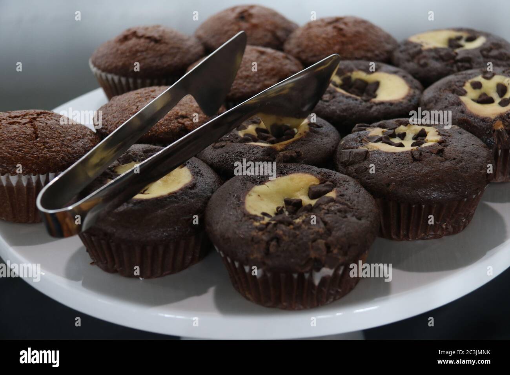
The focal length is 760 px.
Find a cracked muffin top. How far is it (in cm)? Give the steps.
Location: (148, 52)
Edge pixels: (90, 59), (203, 49)
Span in pixels = sqrt((203 - 90)**2 + (59 - 49)**2) = 113 px
Real span ~ 7.8 cm
Distance = focal length * real span / span in pixels = 760 * 7.8 / 113 = 52.5 cm
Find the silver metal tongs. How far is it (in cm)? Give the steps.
Location: (188, 146)
Edge pixels: (40, 211), (336, 56)
Span in pixels = sqrt((336 - 40)**2 + (211 - 56)**2) = 334 px
Real span ~ 16.1 cm
Distance = focal length * real span / span in pixels = 760 * 16.1 / 334 = 36.6 cm
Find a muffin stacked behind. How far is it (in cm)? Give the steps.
Location: (161, 128)
Edge pixels: (99, 110), (222, 110)
Span in pixels = 222 - 99 = 123 px
Real span ~ 6.9 cm
Distance = focal length * real span / span in pixels = 760 * 6.9 / 123 = 42.6 cm
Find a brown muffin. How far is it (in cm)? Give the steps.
Location: (292, 234)
Edge pixels: (210, 235), (375, 232)
Span in pixels = sqrt((375 - 210)**2 + (235 - 232)**2) = 165 px
Real span ~ 7.4 cm
Distance = focal length * real span / span in pixels = 760 * 7.4 / 165 = 34.1 cm
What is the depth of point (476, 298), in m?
0.46
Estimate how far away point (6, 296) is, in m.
0.46
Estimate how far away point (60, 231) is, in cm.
30.7
